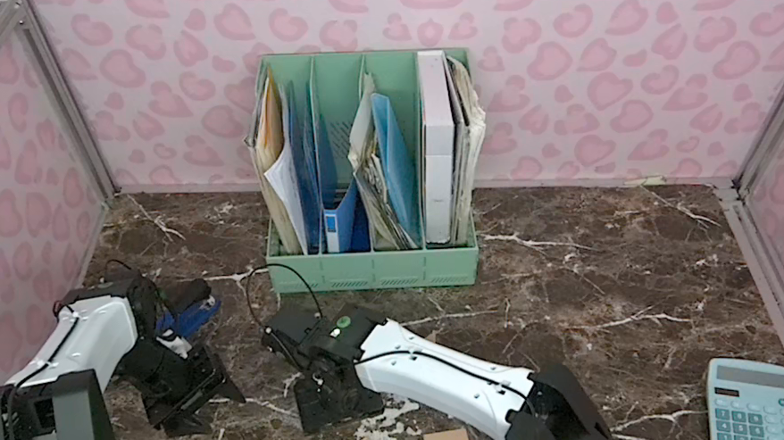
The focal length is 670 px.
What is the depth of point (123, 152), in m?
1.209
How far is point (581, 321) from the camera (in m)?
1.047
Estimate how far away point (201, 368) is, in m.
0.820
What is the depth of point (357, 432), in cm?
93.2
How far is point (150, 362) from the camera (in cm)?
76.0
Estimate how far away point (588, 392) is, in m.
0.971
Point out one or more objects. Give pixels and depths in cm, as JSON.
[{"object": "papers and folders stack", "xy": [383, 186], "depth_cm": 97.0}, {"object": "mint green file organizer", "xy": [369, 158], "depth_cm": 95.6}, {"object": "teal desk calculator", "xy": [755, 409], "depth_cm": 92.6}]
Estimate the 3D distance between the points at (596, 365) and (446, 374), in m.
0.446
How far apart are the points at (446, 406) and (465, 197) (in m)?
0.469
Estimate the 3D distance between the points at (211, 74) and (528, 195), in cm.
59.3
